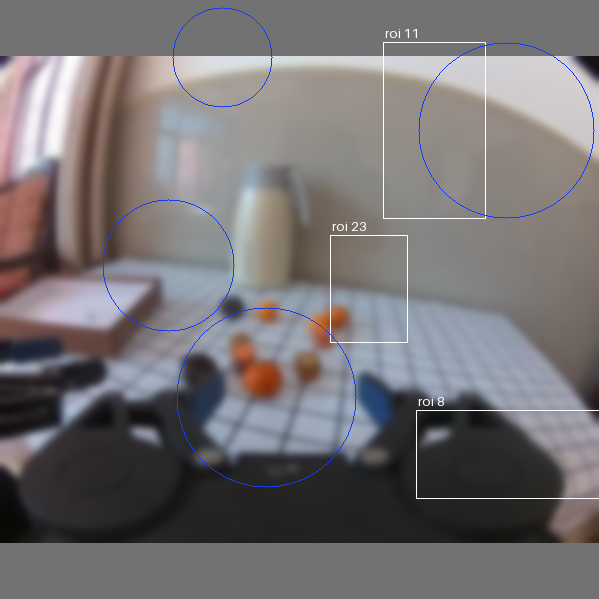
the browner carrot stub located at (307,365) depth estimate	32.1 centimeters
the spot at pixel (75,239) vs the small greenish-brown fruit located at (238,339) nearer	The small greenish-brown fruit located at (238,339)
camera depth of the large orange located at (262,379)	28.2 centimeters
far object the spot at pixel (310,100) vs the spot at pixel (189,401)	The spot at pixel (310,100)
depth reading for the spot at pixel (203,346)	37.7 centimeters
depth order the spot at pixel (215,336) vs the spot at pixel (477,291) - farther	The spot at pixel (477,291)
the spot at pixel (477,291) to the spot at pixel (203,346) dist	65.6 centimeters
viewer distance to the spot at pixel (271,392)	28.5 centimeters
